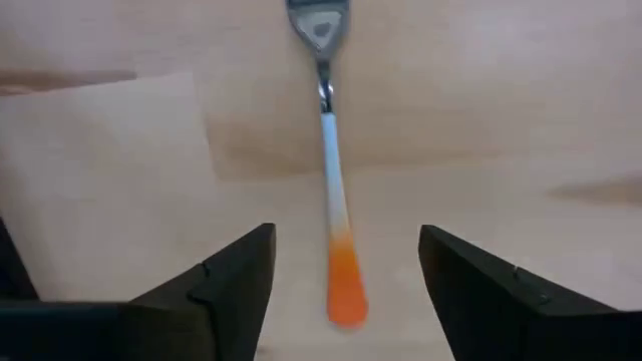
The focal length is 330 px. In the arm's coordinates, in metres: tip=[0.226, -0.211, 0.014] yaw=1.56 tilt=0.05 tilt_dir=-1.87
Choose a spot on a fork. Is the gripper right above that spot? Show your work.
Fork: at (331, 171)
Going straight down, the gripper lands at: (350, 201)
Offset right in the picture ~ -0.008 m
Offset up in the picture ~ 0.014 m
Picture right, in the arm's axes = (cos(yaw), sin(yaw)) = (cos(1.56), sin(1.56)) = (0.011, 1.000)
Picture up, in the arm's axes = (-sin(yaw), cos(yaw)) = (-1.000, 0.011)
Move = offset right * picture right + offset up * picture up = -0.008 * (0.011, 1.000) + 0.014 * (-1.000, 0.011) = (-0.014, -0.008) m
Target = tip + move = (0.226, -0.211) + (-0.014, -0.008) = (0.212, -0.219) m
Length of the move = sqrt((-0.014)**2 + (-0.008)**2) = 0.016 m
Lined up (within 0.02 m)? 0.016 < 0.02, so yes
